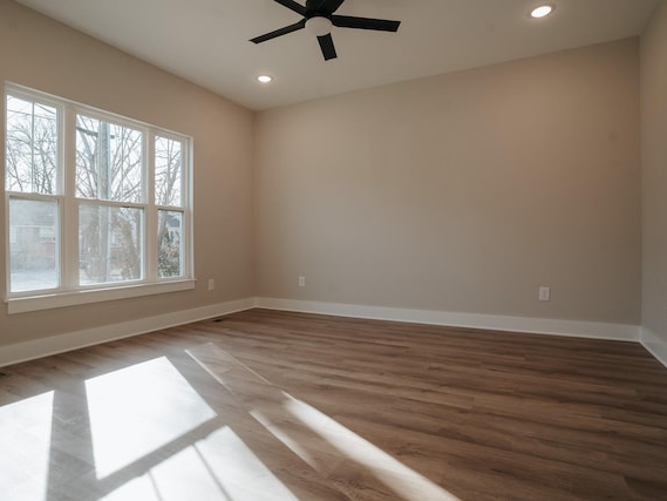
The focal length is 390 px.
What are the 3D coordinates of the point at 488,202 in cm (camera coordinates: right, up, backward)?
(157, 49, -397)

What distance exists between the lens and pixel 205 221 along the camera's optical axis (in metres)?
4.50

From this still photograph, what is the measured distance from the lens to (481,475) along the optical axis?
4.74ft

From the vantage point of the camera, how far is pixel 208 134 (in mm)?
4518

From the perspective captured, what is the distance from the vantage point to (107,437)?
1.70m

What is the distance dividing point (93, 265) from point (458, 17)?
3.69 m

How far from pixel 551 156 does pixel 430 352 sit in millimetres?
2220

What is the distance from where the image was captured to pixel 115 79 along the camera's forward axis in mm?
3488

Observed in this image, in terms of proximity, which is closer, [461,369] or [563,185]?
[461,369]

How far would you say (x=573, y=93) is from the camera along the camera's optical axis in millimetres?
3630

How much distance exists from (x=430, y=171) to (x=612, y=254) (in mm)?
1827

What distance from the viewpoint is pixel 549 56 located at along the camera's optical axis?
12.2 ft

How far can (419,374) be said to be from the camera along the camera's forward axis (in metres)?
2.59

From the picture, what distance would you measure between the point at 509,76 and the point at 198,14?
2919 mm

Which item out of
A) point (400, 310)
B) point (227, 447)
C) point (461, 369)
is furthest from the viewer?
point (400, 310)

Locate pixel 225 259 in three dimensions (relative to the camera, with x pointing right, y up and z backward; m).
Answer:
(-1.35, -0.12, -4.81)

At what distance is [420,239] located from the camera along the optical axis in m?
4.27

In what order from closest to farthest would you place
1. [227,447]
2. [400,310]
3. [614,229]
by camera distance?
[227,447]
[614,229]
[400,310]

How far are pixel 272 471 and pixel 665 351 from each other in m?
2.91

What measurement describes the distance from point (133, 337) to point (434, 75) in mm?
4023

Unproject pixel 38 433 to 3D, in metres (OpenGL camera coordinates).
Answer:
(-1.33, -0.82, -1.72)

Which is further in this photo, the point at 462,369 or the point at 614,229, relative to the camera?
the point at 614,229

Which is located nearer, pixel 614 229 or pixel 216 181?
pixel 614 229
